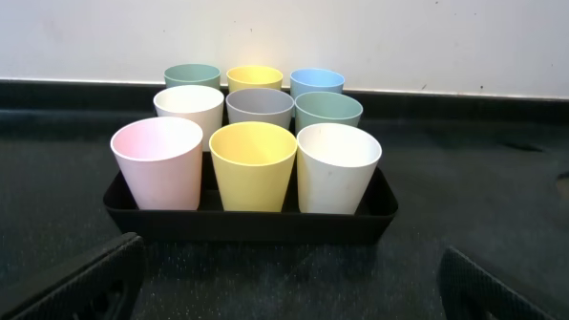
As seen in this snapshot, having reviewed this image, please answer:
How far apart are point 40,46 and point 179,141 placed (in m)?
0.320

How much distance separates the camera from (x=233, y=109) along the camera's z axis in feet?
1.037

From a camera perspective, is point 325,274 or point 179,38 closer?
point 325,274

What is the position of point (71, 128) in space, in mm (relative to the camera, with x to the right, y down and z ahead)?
(-309, -46, 437)

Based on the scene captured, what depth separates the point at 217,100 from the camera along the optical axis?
1.158 feet

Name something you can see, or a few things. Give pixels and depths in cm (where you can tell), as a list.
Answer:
- pink cup (158,162): 23.8 cm
- black tray (383,212)
- white cup (337,167): 24.6 cm
- yellow cup (254,164)

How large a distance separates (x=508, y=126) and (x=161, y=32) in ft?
1.918

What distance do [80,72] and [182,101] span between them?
229 mm

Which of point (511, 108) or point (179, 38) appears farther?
point (511, 108)

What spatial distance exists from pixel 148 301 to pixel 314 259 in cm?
14.0

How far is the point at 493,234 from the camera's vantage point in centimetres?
32.0

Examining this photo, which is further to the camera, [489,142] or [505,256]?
[489,142]

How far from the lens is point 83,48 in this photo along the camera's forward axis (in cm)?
43.9

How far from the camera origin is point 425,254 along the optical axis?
0.291 metres

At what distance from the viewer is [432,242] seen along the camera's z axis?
30.5 cm

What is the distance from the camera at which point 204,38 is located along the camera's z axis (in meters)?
0.440

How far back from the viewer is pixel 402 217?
0.332 m

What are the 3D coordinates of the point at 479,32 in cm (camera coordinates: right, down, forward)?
(29.4, -19.3, 47.2)
